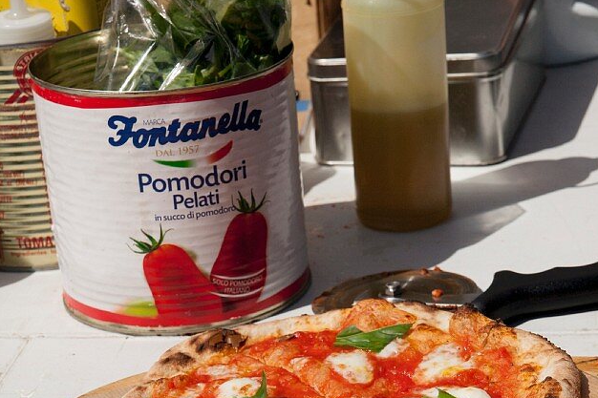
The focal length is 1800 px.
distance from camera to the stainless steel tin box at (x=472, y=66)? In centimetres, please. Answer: approximately 136.9cm
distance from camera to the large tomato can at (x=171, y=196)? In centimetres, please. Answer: approximately 112.6cm
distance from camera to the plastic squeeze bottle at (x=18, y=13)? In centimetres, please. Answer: approximately 123.0cm
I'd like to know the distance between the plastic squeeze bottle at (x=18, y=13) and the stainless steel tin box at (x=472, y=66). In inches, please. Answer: approximately 13.8in
